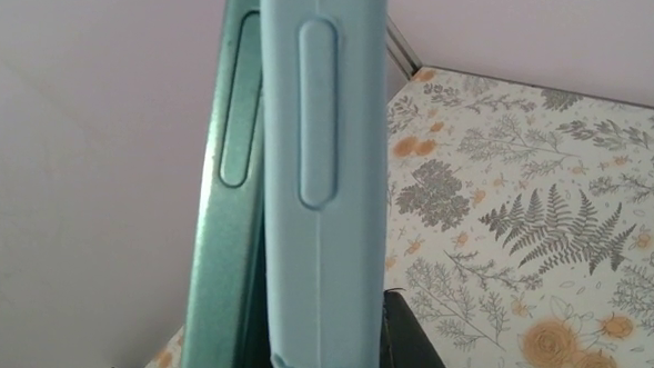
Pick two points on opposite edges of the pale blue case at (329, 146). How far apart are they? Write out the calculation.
Actual size ≈ 1.3 cm
Opposite edges: (266, 146), (386, 147)
Size in the image = sqrt((386 - 266)^2 + (147 - 146)^2) = 120 px
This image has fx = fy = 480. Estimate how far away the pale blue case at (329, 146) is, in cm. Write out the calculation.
Depth = focal length * actual size / size in the image = 480 * 1.3 / 120 = 5.2 cm
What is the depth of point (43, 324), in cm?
71.3
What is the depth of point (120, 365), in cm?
78.9
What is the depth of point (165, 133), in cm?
71.8
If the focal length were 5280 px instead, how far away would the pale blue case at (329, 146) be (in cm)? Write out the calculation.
Depth = focal length * actual size / size in the image = 5280 * 1.3 / 120 = 57.2 cm
